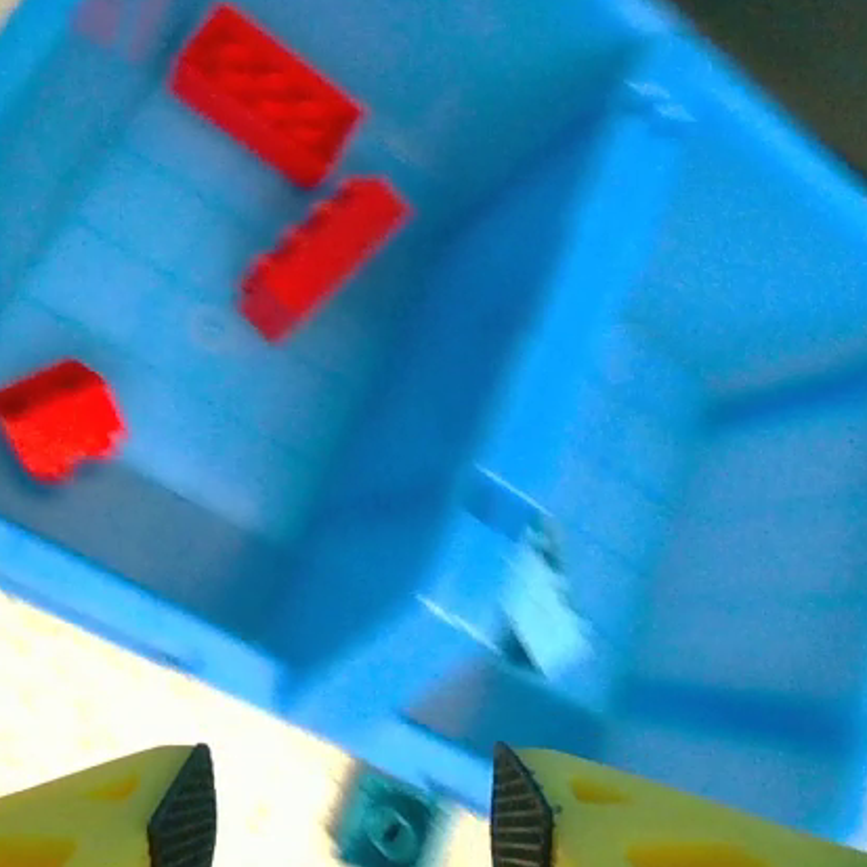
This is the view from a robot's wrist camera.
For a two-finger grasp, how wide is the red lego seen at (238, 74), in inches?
1.4
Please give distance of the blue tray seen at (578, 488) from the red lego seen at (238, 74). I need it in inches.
8.2
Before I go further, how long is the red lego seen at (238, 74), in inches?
2.5
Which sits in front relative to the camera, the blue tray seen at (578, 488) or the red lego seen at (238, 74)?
red lego
